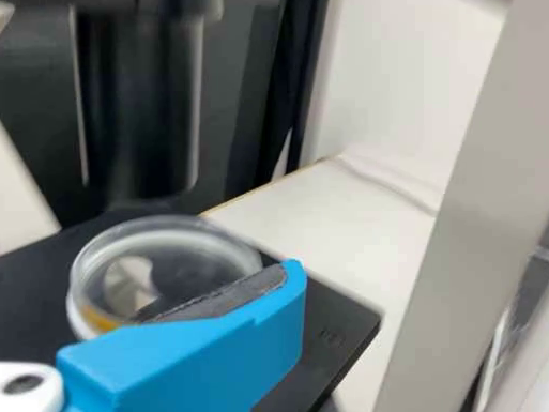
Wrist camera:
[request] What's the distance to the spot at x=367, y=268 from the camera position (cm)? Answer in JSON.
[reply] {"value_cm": 66.1}
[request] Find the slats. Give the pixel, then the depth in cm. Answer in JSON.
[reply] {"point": null, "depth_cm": null}
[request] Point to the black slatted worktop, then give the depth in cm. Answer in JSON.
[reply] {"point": null, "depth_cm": null}
